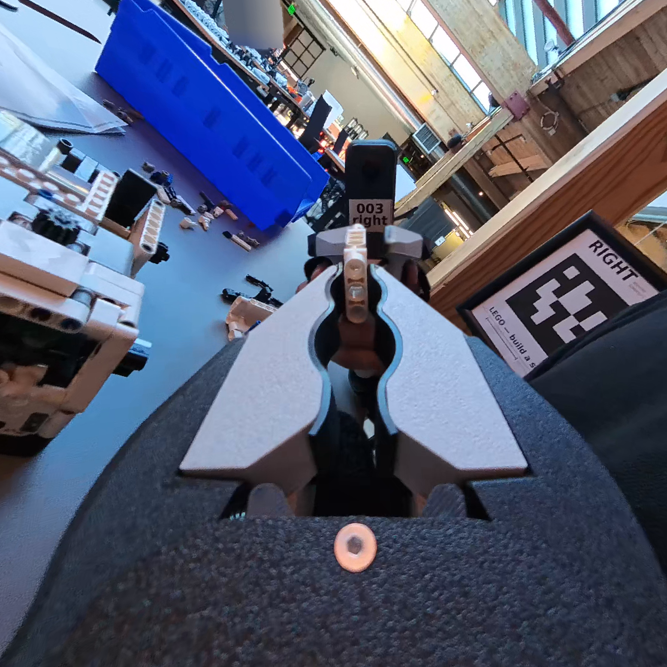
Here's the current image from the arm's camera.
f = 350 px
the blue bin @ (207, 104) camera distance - 41 cm.
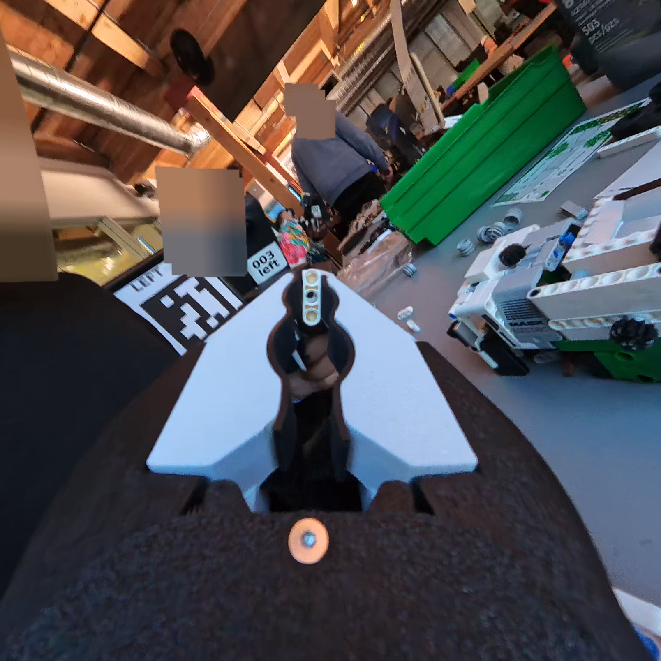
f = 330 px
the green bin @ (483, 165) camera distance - 49 cm.
